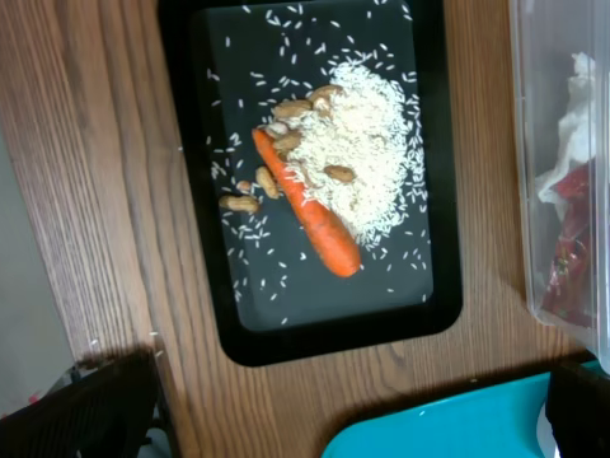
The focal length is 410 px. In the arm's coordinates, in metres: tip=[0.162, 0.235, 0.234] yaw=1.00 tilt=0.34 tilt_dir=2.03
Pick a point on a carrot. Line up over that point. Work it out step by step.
Carrot: pixel (333, 242)
Spot straight below the gripper: (298, 224)
Error right in the picture ≈ 0.025 m
Error up in the picture ≈ -0.010 m
Picture right, in the arm's axes = (cos(yaw), sin(yaw)) = (cos(1.00), sin(1.00)) = (0.540, 0.841)
Picture up, in the arm's axes = (-sin(yaw), cos(yaw)) = (-0.841, 0.540)
Move = error right × picture right + error up × picture up = 0.025 × (0.540, 0.841) + (-0.010) × (-0.841, 0.540) = (0.022, 0.016) m
New position = tip + move = (0.162, 0.235) + (0.022, 0.016) = (0.184, 0.251) m
Distance to move = √(0.022² + 0.016²) = 0.027 m
Lined up before the move (within 0.02 m)? 0.027 ≥ 0.02, so no
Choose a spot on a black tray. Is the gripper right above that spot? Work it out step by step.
Black tray: pixel (333, 313)
Spot straight below the gripper: (298, 224)
Error right in the picture ≈ 0.028 m
Error up in the picture ≈ -0.076 m
Picture right, in the arm's axes = (cos(yaw), sin(yaw)) = (cos(1.00), sin(1.00)) = (0.540, 0.841)
Picture up, in the arm's axes = (-sin(yaw), cos(yaw)) = (-0.841, 0.540)
Move = error right × picture right + error up × picture up = 0.028 × (0.540, 0.841) + (-0.076) × (-0.841, 0.540) = (0.079, -0.017) m
New position = tip + move = (0.162, 0.235) + (0.079, -0.017) = (0.241, 0.218) m
Distance to move = √(0.079² + (-0.017)²) = 0.081 m
Lined up (within 0.02 m)? 0.081 ≥ 0.02, so no
